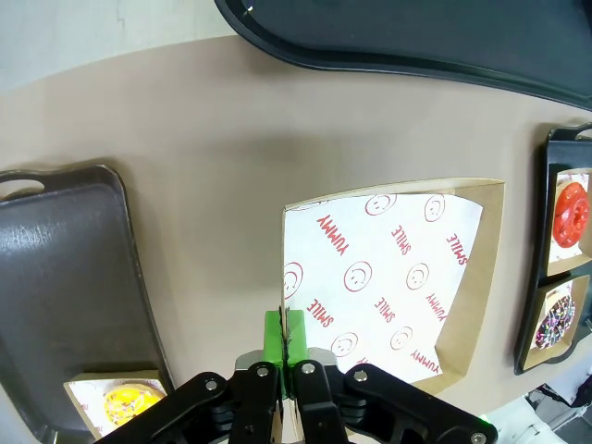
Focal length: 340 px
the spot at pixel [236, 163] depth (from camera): 0.31 m.
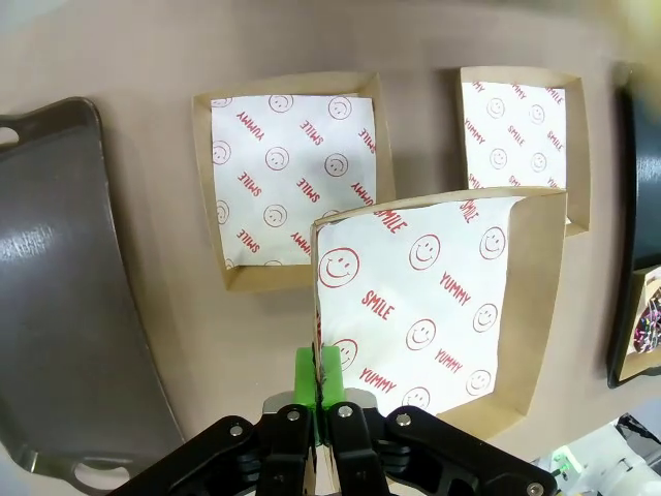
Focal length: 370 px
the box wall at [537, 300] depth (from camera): 0.17 m.
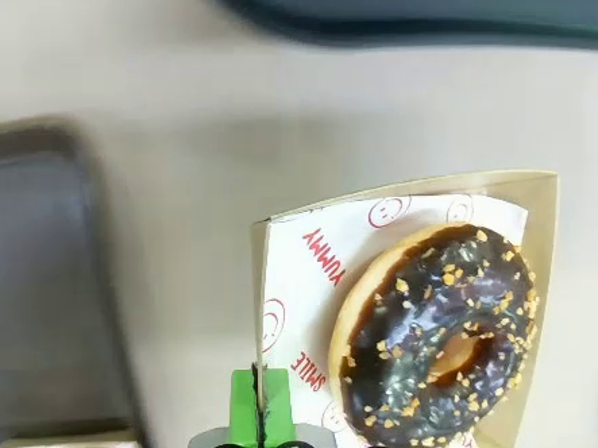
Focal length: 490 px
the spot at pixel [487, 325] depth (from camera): 0.17 m.
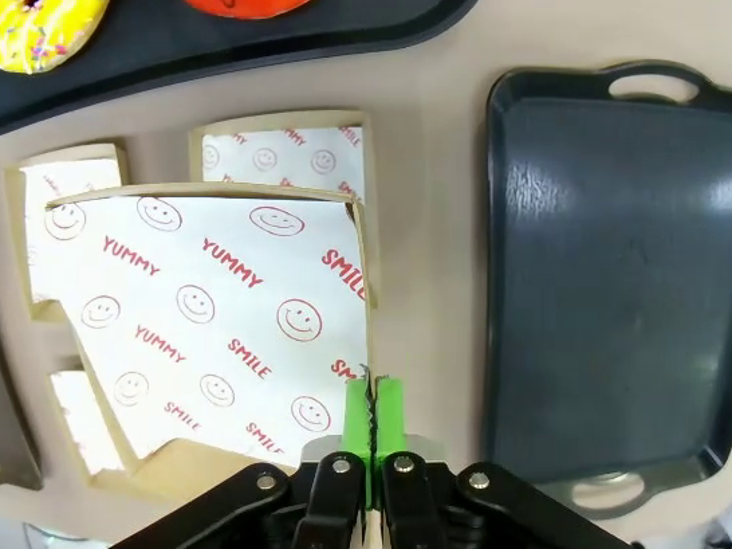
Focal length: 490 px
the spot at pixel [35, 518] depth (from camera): 0.50 m.
